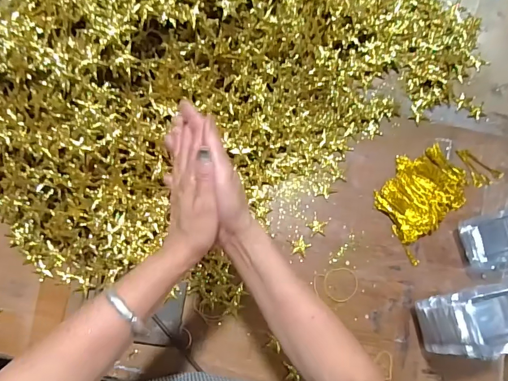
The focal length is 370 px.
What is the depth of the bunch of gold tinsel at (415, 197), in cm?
60.9
